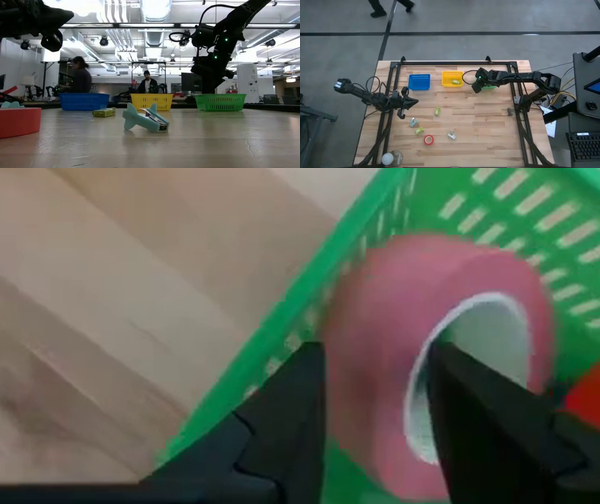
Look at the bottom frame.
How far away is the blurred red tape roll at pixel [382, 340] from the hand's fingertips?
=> 0.8 cm
